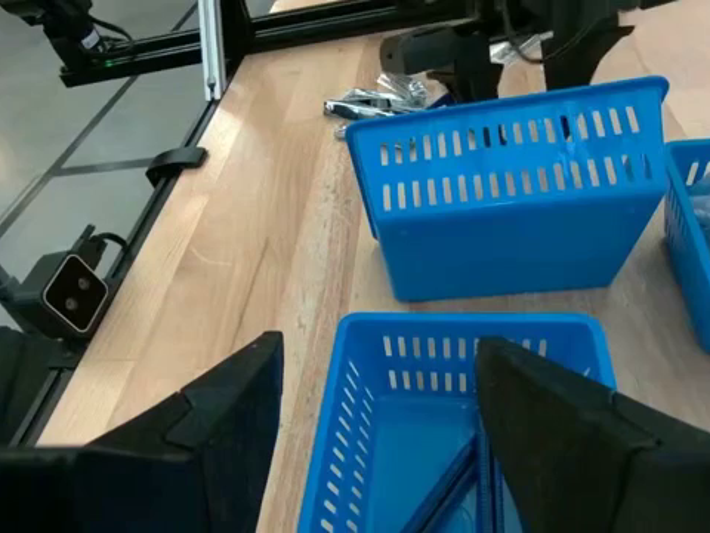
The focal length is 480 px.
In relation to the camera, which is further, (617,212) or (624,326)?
(624,326)

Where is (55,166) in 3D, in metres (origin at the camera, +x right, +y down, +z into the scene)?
(-1.483, -0.494, 2.269)

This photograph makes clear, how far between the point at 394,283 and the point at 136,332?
18.1 cm

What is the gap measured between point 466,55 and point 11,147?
3.040m

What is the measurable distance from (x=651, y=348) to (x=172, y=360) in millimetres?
273

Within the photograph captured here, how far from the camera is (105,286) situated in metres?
0.337

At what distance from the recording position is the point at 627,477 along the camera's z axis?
5.9 centimetres

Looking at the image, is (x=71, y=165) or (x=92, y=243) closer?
(x=92, y=243)

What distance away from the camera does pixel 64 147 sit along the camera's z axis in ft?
7.834

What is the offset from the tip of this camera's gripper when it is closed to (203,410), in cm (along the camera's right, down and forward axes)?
(-2.6, 0.1, -4.3)

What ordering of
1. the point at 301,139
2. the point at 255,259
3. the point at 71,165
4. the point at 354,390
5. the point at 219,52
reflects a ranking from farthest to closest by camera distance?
the point at 71,165 > the point at 219,52 > the point at 301,139 > the point at 255,259 > the point at 354,390

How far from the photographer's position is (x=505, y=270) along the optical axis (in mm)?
267

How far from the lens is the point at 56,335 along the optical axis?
31.1cm

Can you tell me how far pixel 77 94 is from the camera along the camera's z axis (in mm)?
2835

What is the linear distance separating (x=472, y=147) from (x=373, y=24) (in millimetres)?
419

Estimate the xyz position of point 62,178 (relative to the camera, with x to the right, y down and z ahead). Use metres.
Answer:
(-1.388, -0.418, 2.180)

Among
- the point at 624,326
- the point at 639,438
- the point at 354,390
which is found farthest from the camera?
the point at 624,326

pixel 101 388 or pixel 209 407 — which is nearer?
pixel 209 407

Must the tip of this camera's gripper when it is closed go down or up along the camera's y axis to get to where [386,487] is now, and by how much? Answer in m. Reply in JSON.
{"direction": "down", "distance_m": 0.085}

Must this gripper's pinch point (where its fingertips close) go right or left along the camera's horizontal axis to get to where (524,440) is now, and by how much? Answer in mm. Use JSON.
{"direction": "right", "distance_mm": 24}

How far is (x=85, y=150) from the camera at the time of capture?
2334 millimetres

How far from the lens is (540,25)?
296 millimetres

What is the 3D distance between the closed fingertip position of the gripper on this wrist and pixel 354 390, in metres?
0.115

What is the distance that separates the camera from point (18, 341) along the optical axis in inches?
23.98

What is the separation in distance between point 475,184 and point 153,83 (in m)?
2.973

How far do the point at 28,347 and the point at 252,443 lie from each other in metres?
0.671

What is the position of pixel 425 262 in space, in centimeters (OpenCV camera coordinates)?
(3.8, -0.2, 26.1)
